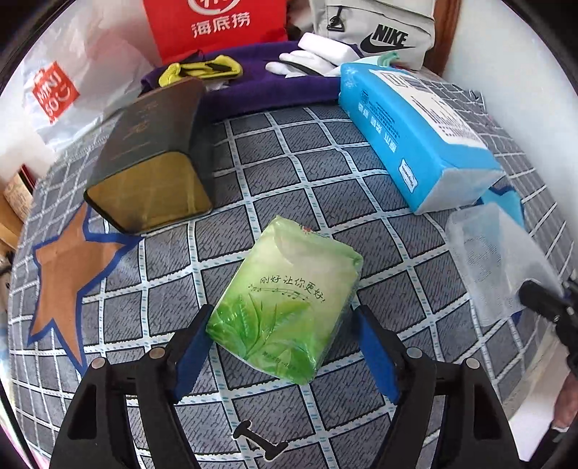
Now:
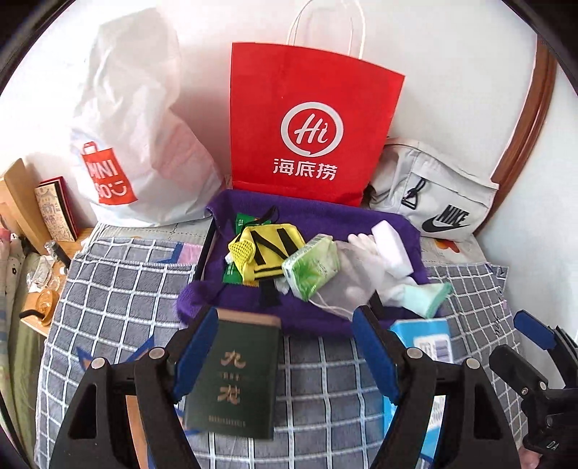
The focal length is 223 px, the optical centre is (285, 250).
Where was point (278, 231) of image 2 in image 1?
[207, 64]
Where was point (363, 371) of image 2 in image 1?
[333, 129]
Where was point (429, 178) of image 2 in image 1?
[346, 4]
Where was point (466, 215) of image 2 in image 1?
[405, 35]
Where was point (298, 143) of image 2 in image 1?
[207, 7]
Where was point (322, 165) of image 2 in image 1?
[234, 15]
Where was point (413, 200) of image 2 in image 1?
[339, 26]
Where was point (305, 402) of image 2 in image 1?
[261, 165]
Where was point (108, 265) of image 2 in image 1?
[62, 167]
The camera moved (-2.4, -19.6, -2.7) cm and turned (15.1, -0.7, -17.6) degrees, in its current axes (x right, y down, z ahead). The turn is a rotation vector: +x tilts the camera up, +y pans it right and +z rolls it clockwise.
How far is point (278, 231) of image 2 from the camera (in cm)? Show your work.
Same point in image 1: (207, 64)
Lens distortion: too large to triangulate
Depth ~ 31.1 cm
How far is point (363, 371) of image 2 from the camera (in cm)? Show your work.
Same point in image 1: (333, 129)
Lens distortion: too large to triangulate
Depth ~ 23.4 cm
